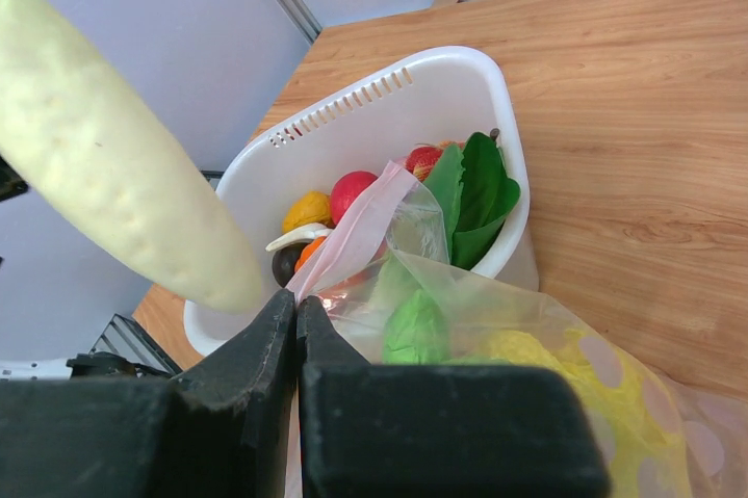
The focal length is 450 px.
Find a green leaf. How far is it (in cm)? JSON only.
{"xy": [443, 181], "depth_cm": 31.3}
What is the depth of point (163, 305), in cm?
78.0
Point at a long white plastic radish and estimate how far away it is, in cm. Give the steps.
Pixel: (45, 99)
Opposite edges: (43, 195), (140, 100)
Apparent size = sqrt((140 - 43)**2 + (195 - 100)**2) = 136 px
Physical size ~ 6.0 cm
Distance = focal length * physical size / apparent size = 450 * 6.0 / 136 = 19.9 cm
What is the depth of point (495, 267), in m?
0.280
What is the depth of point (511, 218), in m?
0.292
